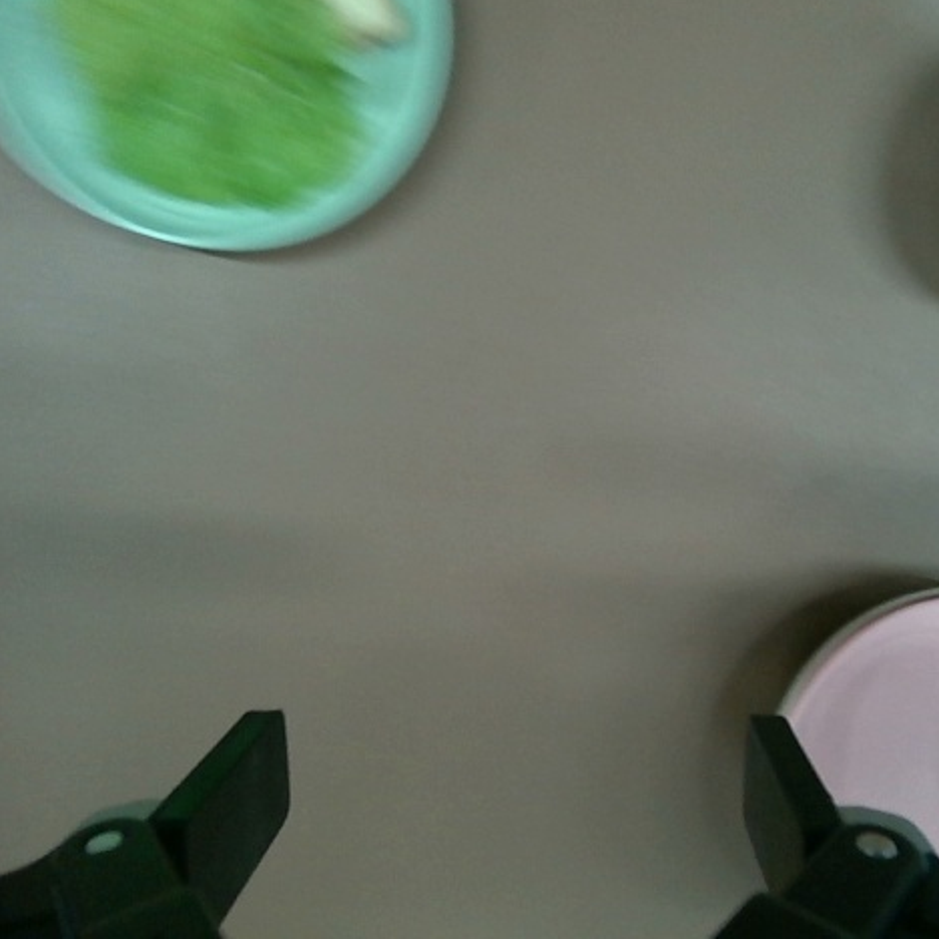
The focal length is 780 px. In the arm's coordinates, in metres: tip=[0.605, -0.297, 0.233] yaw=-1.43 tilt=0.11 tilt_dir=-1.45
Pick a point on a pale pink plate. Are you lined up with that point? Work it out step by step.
Pale pink plate: pixel (929, 713)
Spot straight below the gripper: (491, 549)
Offset right in the image ~ 0.228 m
Offset up in the image ~ -0.095 m
Image right, in the arm's axes = (cos(yaw), sin(yaw)) = (cos(-1.43), sin(-1.43)) = (0.140, -0.990)
Image up, in the arm's axes = (-sin(yaw), cos(yaw)) = (0.990, 0.140)
Move = offset right * image right + offset up * image up = 0.228 * (0.140, -0.990) + (-0.095) * (0.990, 0.140) = (-0.062, -0.239) m
New position = tip + move = (0.605, -0.297) + (-0.062, -0.239) = (0.543, -0.536) m
Distance to move = sqrt((-0.062)**2 + (-0.239)**2) = 0.247 m
Lined up (within 0.02 m)? 0.247 >= 0.02, so no
